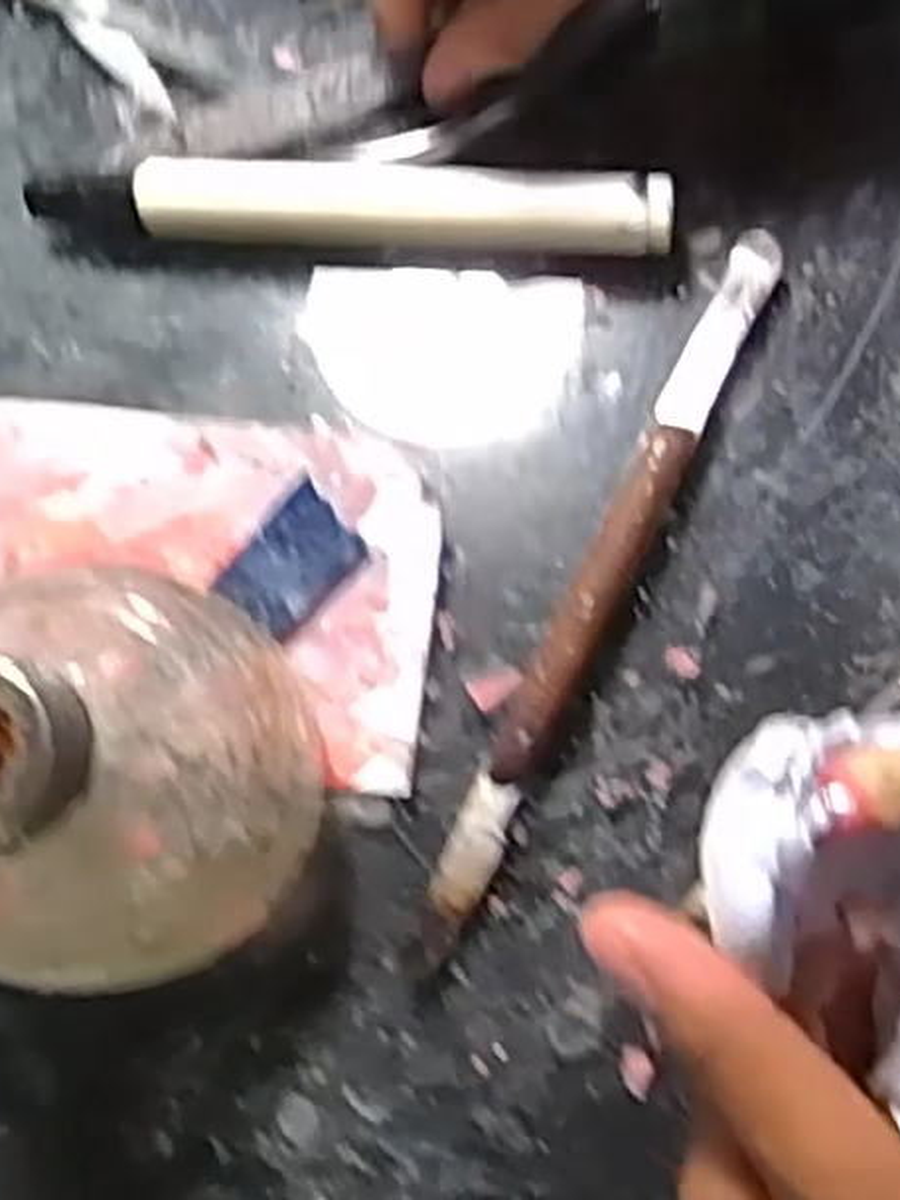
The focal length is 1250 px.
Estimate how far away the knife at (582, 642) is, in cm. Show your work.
Edges: (770, 233), (423, 955)
Physical span across the line of sight ~ 17.0 cm
Span in pixels = sqrt((770 - 423)**2 + (955 - 233)**2) = 801 px
Distance = focal length * physical span / span in pixels = 1250 * 17.0 / 801 = 26.5 cm
